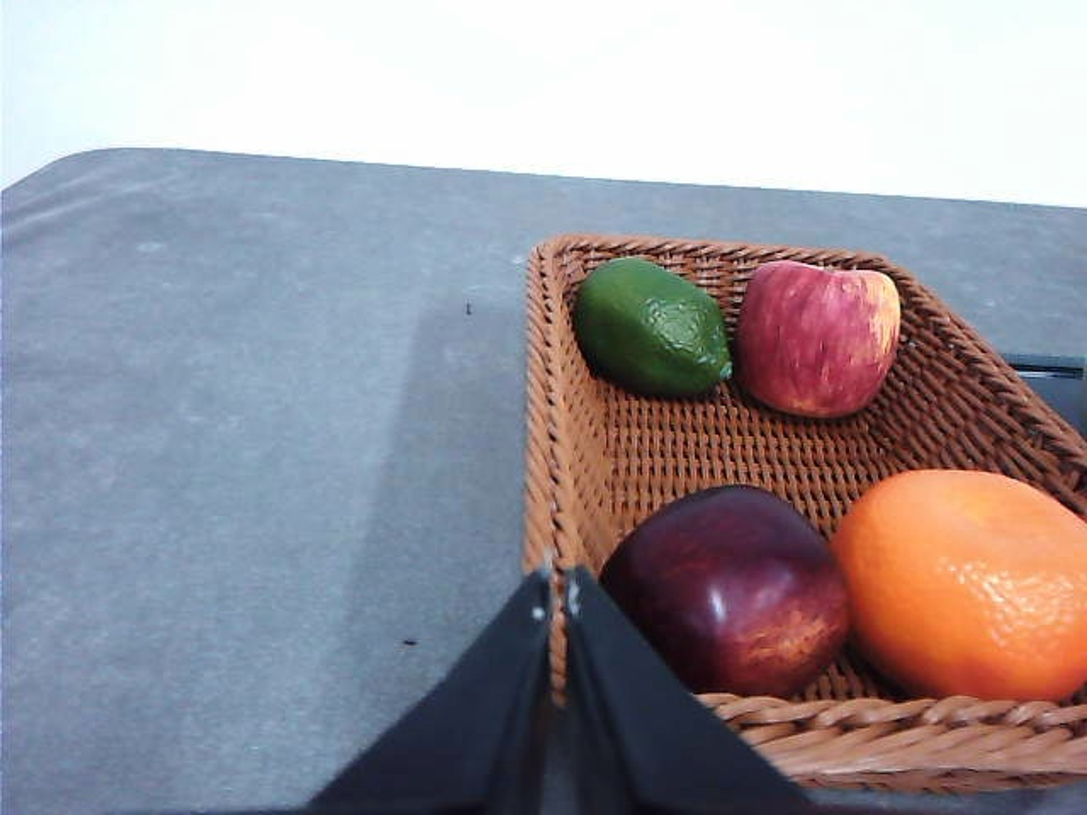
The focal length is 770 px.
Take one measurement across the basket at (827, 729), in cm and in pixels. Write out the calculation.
Actual size ≈ 19.8 cm
Opposite edges: (527, 408), (1048, 408)
Size in the image = 1048 - 527 = 521 px
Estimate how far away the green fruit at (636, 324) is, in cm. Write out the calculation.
Actual size ≈ 8.0 cm
Opposite edges: (578, 295), (730, 371)
Size in the image = √((730 - 578)² + (371 - 295)²) = 170 px
Distance = focal length × actual size / size in the image = 770 × 8.0 / 170 = 36.2 cm
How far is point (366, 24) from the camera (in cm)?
63.4
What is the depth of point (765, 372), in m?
0.346
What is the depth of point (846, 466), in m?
0.340
